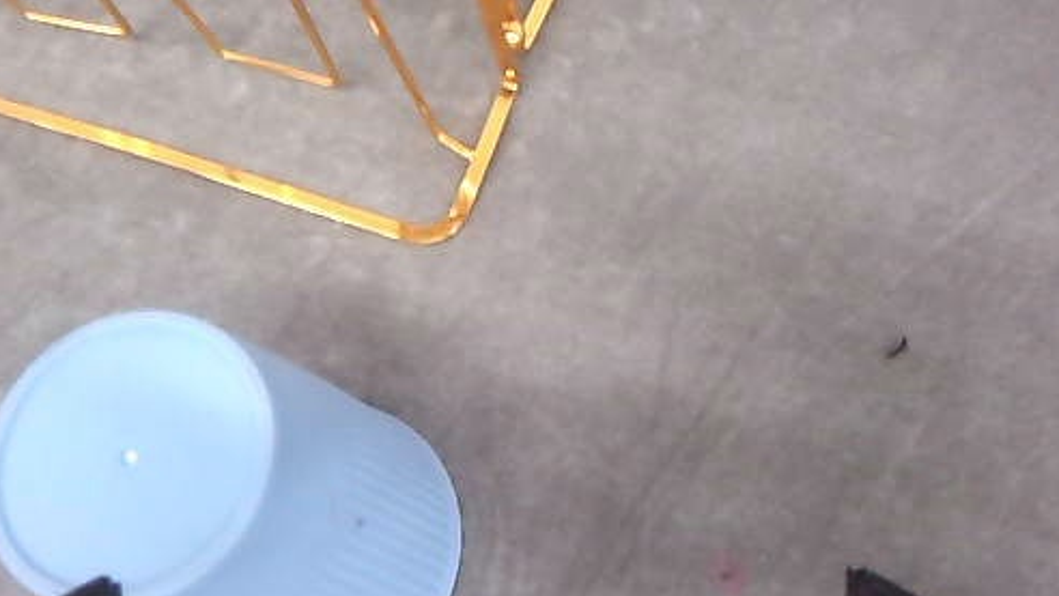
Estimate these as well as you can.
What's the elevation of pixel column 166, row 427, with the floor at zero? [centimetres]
roughly 10.6 centimeters

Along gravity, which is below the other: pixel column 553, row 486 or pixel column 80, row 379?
pixel column 553, row 486

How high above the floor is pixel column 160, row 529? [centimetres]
roughly 10.6 centimeters

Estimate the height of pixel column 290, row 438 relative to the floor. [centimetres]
roughly 10.1 centimeters

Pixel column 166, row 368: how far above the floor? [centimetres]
roughly 10.6 centimeters

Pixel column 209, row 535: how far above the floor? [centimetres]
roughly 10.7 centimeters

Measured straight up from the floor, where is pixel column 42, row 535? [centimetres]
roughly 10.7 centimeters

